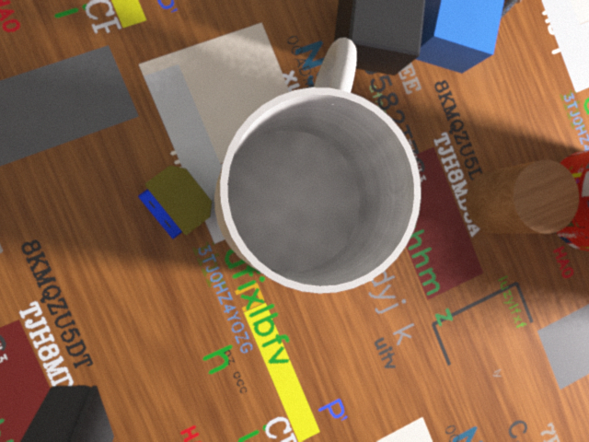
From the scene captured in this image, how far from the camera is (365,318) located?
0.32m

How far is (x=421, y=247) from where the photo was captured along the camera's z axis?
1.079 feet

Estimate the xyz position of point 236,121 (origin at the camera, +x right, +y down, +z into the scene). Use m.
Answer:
(-0.033, -0.058, 0.311)

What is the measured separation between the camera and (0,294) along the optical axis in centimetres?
28.7

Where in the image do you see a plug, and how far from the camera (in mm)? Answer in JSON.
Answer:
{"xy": [177, 201], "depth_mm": 293}

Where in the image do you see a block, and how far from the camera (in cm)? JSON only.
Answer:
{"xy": [382, 32], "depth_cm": 28.4}

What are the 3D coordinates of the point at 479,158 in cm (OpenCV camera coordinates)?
(11.8, -4.0, 33.7)

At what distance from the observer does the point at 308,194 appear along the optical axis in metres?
0.31

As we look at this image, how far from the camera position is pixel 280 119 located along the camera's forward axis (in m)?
0.27

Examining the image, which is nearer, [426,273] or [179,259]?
[179,259]

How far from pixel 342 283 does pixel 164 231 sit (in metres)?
0.12

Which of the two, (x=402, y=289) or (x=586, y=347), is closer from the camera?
(x=402, y=289)

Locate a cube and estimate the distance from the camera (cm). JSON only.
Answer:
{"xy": [459, 32], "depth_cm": 29.6}

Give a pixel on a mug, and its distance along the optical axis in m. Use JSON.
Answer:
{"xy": [319, 185], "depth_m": 0.314}

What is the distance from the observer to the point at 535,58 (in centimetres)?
34.5

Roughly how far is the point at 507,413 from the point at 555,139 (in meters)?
0.18

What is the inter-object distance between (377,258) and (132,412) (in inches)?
6.47

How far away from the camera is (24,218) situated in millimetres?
290

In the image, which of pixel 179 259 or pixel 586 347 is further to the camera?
pixel 586 347

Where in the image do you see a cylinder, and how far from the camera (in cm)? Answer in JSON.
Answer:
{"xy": [524, 199], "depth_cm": 28.4}

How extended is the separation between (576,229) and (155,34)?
0.27 metres

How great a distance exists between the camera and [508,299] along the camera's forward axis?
0.34m
